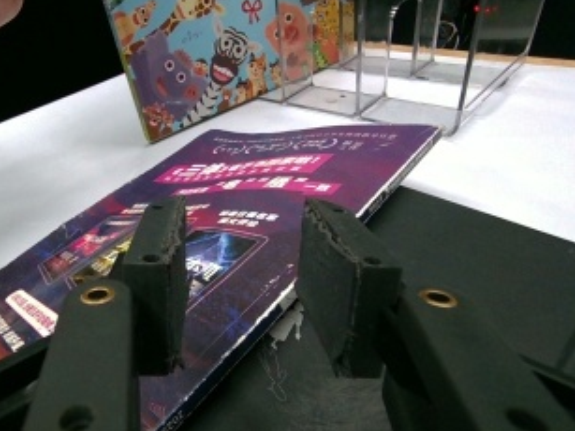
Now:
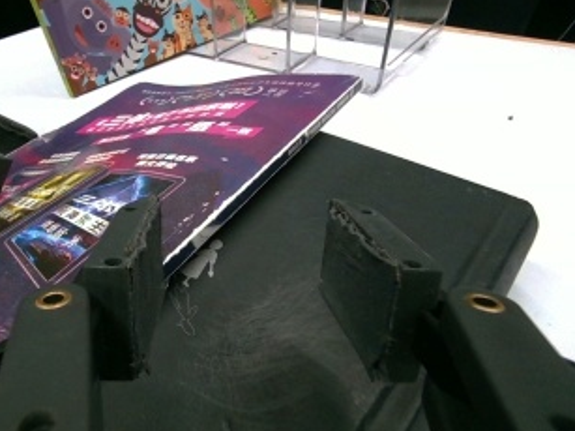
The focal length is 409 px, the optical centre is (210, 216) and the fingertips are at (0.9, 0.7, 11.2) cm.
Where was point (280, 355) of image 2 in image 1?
[374, 427]
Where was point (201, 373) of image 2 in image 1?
out of view
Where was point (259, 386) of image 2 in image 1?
out of view
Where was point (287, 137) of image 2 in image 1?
[367, 194]
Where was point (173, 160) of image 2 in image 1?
[254, 218]
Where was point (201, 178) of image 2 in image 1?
[283, 238]
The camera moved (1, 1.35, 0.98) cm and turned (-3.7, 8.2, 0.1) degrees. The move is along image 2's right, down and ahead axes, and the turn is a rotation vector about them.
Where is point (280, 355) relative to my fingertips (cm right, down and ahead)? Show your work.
In image 1: (374, 427)
Lens distortion: small
With the camera's turn undone = (374, 427) rotated by (3.7, -8.2, -0.1) degrees = (306, 386)
Shift in y = 386 - 355 = 31 px
Pixels from centre = 386 - 216 = 170 px
Depth = (focal length * move down - pixels from centre * move ahead) / shift = (409 * 1.35 - 170 * 0.98) / 31 = (552.15 - 166.6) / 31 = 385.55 / 31 = 12.4 cm
Right of the camera = (x - centre x) * depth / focal length = (280 - 210) * 12.4 / 409 = 2.1 cm
Down from the camera = (y - centre y) * depth / focal length = (355 - 216) * 12.4 / 409 = 4.2 cm
From the fingertips = (right, down, depth) - fingertips = (2.1, 4.2, 12.4) - (0.9, 0.7, 11.2) = (1.2, 3.5, 1.2) cm
Is that point where the fingertips would close? no
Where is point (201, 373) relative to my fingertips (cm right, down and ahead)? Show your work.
In image 1: out of view, so can't triangulate
Estimated depth ~ 11.5 cm
Right of the camera = (x - centre x) * depth / focal length = (201 - 210) * 11.5 / 409 = -0.3 cm
Down from the camera = (y - centre y) * depth / focal length = (373 - 216) * 11.5 / 409 = 4.4 cm
From the fingertips = (right, down, depth) - fingertips = (-0.3, 4.4, 11.5) - (0.9, 0.7, 11.2) = (-1.2, 3.7, 0.3) cm
Is that point where the fingertips would close? no
